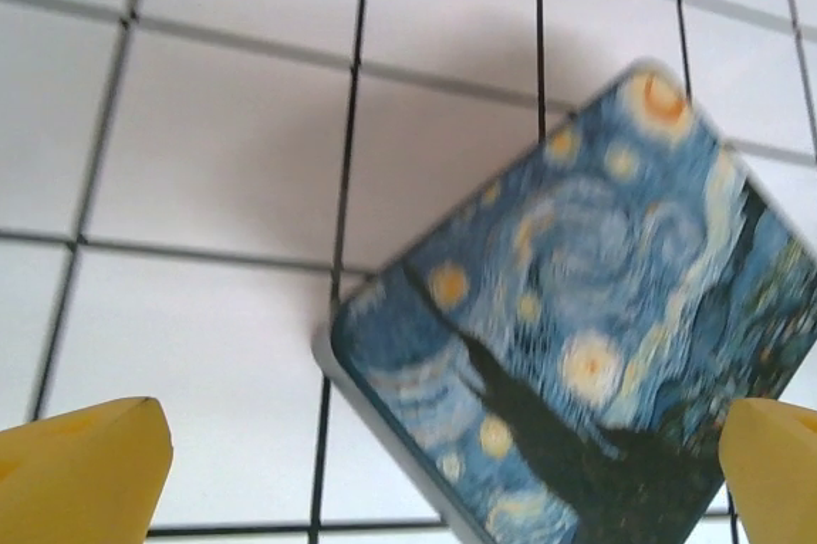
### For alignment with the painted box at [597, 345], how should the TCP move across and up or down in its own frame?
Right by 0.05 m, down by 0.05 m.

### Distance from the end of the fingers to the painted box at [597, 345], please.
Roughly 0.11 m.

